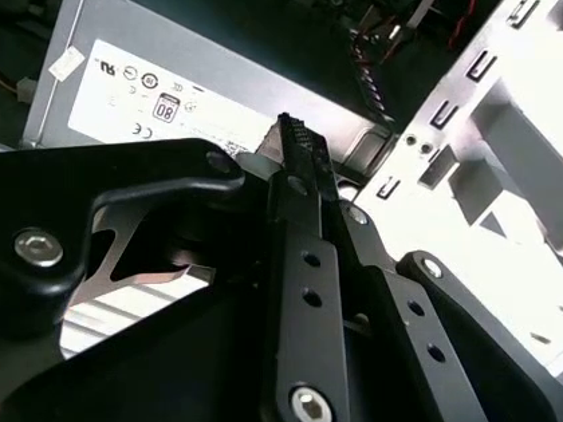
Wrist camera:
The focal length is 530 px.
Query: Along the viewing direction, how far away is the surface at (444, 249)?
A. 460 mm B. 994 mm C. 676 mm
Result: A
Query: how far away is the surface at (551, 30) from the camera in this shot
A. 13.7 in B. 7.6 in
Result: A
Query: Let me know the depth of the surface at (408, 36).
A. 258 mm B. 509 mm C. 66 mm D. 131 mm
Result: A
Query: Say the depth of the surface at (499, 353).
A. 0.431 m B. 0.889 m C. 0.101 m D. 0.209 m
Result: C
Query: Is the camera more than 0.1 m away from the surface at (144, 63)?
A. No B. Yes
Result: B
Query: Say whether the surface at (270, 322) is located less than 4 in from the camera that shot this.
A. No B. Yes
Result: B
